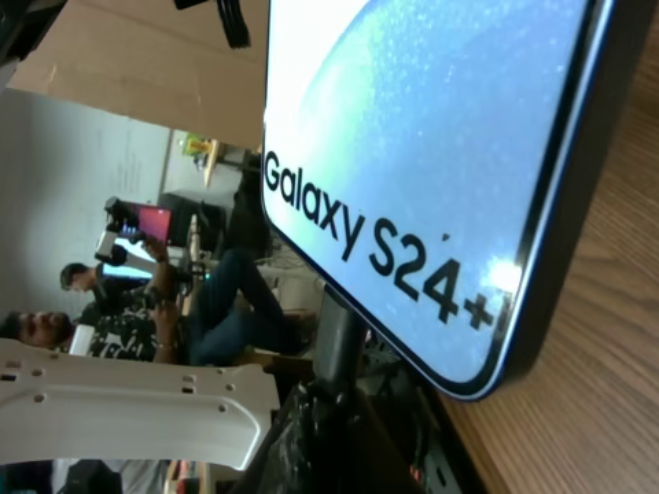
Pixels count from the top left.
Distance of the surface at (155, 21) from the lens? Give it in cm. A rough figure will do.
69cm
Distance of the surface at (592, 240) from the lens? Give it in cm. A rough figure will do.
30cm
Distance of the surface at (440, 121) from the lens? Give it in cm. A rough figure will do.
5cm
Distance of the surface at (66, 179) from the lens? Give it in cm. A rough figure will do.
370cm
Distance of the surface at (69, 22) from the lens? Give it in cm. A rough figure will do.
65cm
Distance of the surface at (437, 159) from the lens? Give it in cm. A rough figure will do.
5cm
